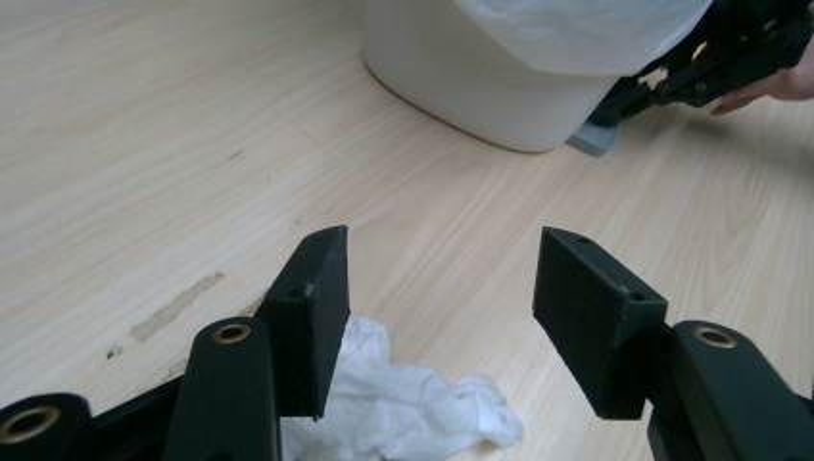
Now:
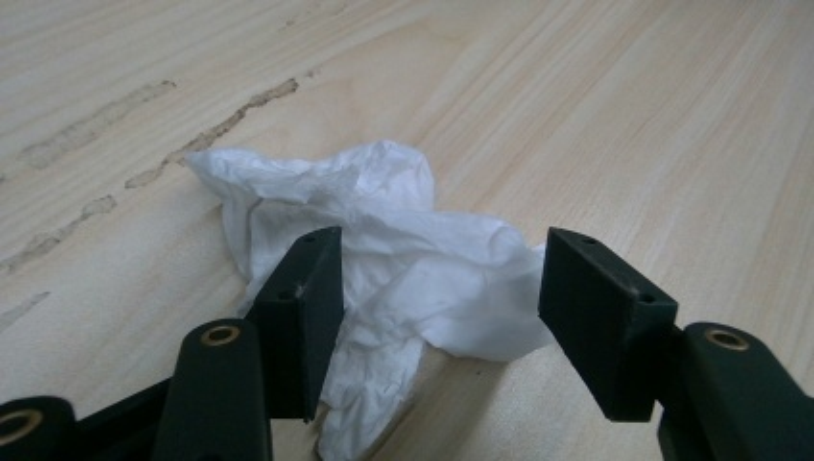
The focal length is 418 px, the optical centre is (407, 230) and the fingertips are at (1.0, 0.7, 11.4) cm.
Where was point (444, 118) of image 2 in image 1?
[399, 290]
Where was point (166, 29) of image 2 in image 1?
[217, 233]
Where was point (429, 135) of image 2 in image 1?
[388, 304]
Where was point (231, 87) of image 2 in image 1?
[260, 274]
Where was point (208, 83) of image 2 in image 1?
[245, 273]
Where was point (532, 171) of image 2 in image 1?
[457, 326]
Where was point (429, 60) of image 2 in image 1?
[390, 245]
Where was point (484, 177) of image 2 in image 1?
[424, 334]
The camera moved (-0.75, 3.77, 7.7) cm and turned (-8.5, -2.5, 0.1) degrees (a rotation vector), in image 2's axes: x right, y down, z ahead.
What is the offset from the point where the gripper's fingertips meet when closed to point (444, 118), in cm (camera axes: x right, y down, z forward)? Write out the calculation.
Same point in image 1: (399, 290)
Lens distortion: small
With the camera's turn undone = (399, 290) rotated by (8.5, 2.5, -0.1) degrees = (417, 228)
Parallax in y = 228 - 118 = 110 px
Pixels from centre = 228 - 230 = -2 px
Depth = (focal length * move down - pixels from centre * move ahead) / parallax = (418 * 3.77 - (-2) * 7.7) / 110 = (1575.86 - (-15.4)) / 110 = 1591.26 / 110 = 14.5 cm
Right of the camera = (x - centre x) * depth / focal length = (444 - 407) * 14.5 / 418 = 1.3 cm
Down from the camera = (y - centre y) * depth / focal length = (118 - 230) * 14.5 / 418 = -3.9 cm
From the fingertips = (right, down, depth) - fingertips = (1.3, -3.9, 14.5) - (1.0, 0.7, 11.4) = (0.3, -4.6, 3.1) cm
Would the fingertips close on that exact spot? no
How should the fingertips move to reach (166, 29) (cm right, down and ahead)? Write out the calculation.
Same point in image 1: (217, 233)
Lens distortion: small
With the camera's turn undone = (217, 233) rotated by (8.5, 2.5, -0.1) degrees = (237, 171)
Parallax in y = 171 - 29 = 142 px
Pixels from centre = 171 - 230 = -59 px
Depth = (focal length * move down - pixels from centre * move ahead) / parallax = (418 * 3.77 - (-59) * 7.7) / 142 = (1575.86 - (-454.3)) / 142 = 2030.16 / 142 = 14.3 cm
Right of the camera = (x - centre x) * depth / focal length = (166 - 407) * 14.3 / 418 = -8.2 cm
Down from the camera = (y - centre y) * depth / focal length = (29 - 230) * 14.3 / 418 = -6.9 cm
From the fingertips = (right, down, depth) - fingertips = (-8.2, -6.9, 14.3) - (1.0, 0.7, 11.4) = (-9.2, -7.6, 2.9) cm
Would the fingertips close on that exact spot? no
